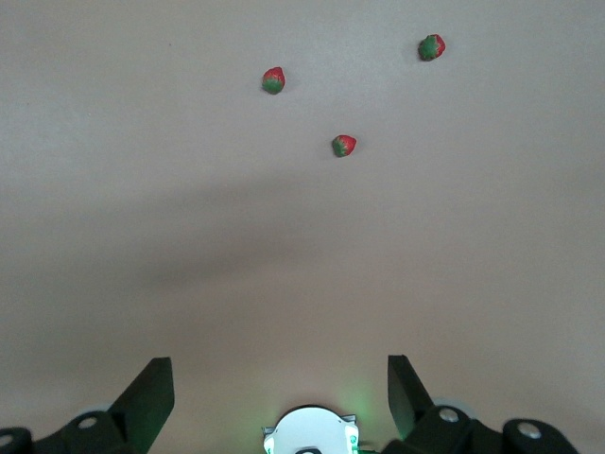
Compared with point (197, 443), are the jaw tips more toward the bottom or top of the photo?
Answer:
Top.
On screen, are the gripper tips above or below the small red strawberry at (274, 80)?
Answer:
Below.
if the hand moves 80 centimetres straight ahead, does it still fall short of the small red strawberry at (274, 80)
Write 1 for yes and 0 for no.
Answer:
0
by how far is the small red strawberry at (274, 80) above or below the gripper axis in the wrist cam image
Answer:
Up: 22.7 centimetres.
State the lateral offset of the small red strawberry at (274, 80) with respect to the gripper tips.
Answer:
Left: 2.9 centimetres.
